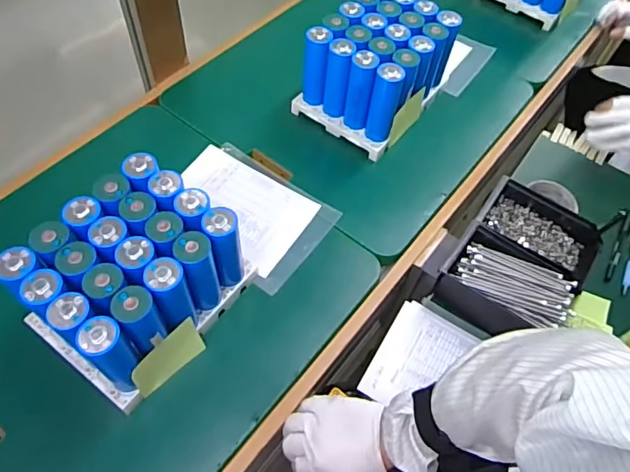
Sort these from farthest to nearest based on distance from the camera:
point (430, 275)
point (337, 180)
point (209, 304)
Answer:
1. point (337, 180)
2. point (430, 275)
3. point (209, 304)

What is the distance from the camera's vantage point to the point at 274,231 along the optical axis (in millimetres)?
720

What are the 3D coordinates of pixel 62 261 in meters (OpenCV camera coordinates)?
(-0.263, 0.026, 0.511)

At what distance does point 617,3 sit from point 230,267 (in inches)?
39.11

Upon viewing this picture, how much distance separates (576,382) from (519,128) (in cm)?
66.5

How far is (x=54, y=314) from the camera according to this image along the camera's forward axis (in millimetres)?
478

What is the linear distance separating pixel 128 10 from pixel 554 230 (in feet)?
2.42

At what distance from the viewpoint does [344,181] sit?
0.79 meters

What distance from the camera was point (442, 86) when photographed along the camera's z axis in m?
0.91

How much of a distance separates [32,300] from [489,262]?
0.56m

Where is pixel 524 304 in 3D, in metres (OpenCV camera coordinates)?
(0.273, 0.089, 0.646)

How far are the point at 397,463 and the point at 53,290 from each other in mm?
388

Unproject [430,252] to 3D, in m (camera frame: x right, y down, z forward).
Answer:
(0.170, 0.024, 0.726)

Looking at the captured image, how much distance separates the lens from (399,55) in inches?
28.56

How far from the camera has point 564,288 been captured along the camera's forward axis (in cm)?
66.0

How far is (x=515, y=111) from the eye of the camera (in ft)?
2.95

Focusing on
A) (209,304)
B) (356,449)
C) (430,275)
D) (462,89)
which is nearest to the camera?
(356,449)

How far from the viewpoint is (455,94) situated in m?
0.90

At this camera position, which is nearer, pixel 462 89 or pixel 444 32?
pixel 444 32

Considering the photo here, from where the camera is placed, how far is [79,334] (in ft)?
1.54

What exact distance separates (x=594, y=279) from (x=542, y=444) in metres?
0.52

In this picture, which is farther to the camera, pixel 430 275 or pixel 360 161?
pixel 360 161

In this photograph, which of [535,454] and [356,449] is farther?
[356,449]
